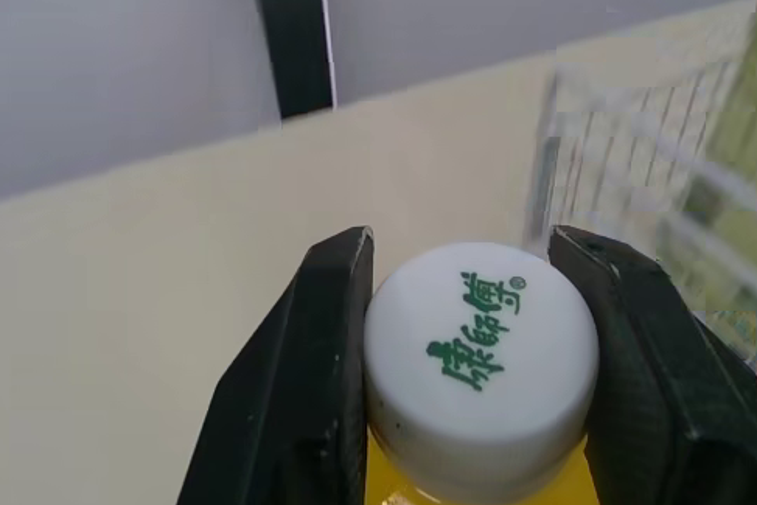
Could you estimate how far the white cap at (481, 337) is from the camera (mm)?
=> About 76 millimeters.
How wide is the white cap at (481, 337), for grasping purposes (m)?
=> About 0.028 meters.
